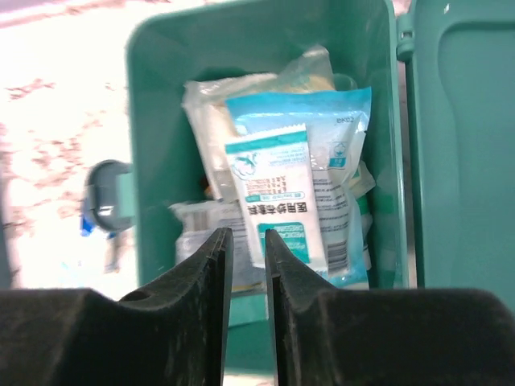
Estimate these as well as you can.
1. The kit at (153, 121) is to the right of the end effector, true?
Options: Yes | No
No
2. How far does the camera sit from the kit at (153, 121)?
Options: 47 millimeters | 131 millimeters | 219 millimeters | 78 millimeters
219 millimeters
